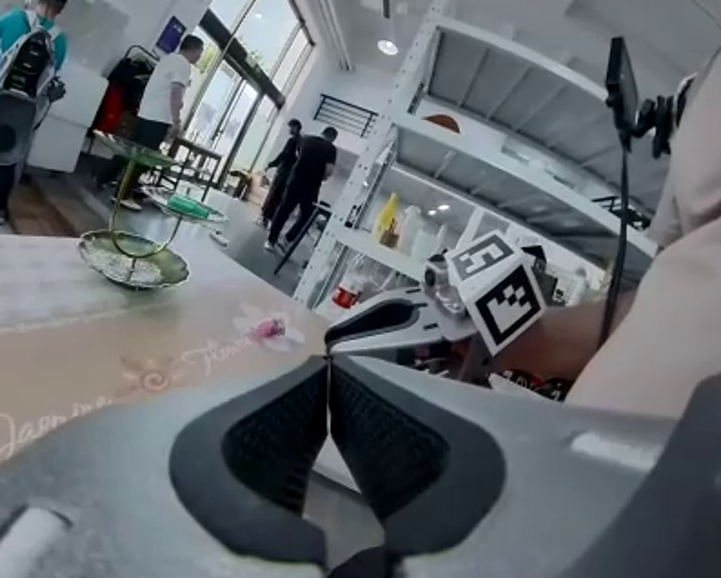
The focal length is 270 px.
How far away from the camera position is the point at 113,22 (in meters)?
1.166

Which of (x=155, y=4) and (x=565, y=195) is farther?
(x=155, y=4)

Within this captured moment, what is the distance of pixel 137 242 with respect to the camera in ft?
1.777

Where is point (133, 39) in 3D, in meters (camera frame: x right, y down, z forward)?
(-2.512, -2.618, 1.600)

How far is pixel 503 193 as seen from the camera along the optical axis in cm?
104.0

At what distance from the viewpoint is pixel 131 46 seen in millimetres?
1629

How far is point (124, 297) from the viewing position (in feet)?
1.383

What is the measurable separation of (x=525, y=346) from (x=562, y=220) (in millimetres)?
1079

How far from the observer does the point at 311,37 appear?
4.609 m

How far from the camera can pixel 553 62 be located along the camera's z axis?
0.653 m

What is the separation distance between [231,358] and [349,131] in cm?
690.8

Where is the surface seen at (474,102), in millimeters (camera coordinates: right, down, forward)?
(604, -898, 1129)

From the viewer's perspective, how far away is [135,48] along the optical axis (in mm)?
1669

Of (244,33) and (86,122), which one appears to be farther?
(244,33)

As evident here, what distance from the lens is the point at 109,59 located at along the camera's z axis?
1.524 metres

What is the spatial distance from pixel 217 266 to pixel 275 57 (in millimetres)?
5912

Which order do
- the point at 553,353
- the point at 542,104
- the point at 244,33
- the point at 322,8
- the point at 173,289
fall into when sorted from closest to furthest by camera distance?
the point at 553,353, the point at 173,289, the point at 542,104, the point at 244,33, the point at 322,8

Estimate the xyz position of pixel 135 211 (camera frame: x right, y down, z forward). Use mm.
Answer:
(-2133, -633, 2039)

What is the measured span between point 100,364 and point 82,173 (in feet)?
10.466

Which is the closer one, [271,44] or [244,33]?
[244,33]

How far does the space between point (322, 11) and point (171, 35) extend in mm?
3639

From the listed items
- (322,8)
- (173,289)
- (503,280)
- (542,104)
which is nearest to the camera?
(503,280)

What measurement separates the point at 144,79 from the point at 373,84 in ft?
20.018
